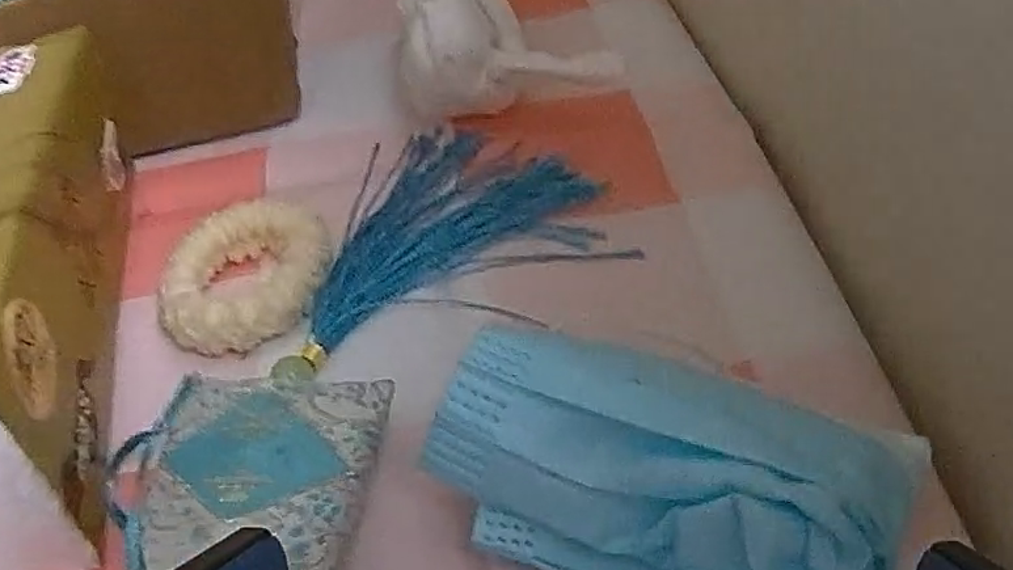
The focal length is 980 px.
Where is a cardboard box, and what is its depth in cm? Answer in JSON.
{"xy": [19, 25], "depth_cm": 22.6}
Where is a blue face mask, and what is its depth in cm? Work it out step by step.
Location: (679, 482)
Edge pixels: (435, 411), (894, 564)
Size in pixels = √((894 − 435)² + (564 − 411)²) = 484 px
Real size ≈ 8.2 cm
Distance from the camera = focal length × real size / size in pixels = 980 × 8.2 / 484 = 16.6 cm
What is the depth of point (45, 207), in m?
0.181
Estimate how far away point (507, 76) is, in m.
0.270
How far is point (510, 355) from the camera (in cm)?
16.8
